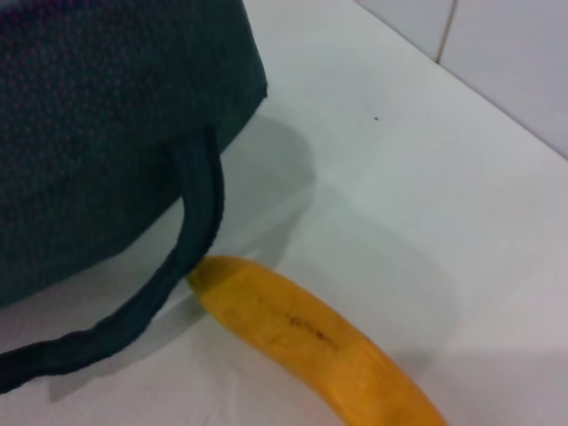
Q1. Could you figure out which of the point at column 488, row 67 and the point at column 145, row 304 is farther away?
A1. point at column 488, row 67

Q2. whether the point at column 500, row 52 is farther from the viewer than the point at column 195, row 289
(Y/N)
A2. Y.

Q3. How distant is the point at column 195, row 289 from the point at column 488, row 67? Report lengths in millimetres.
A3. 220

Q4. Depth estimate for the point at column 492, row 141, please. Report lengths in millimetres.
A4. 332

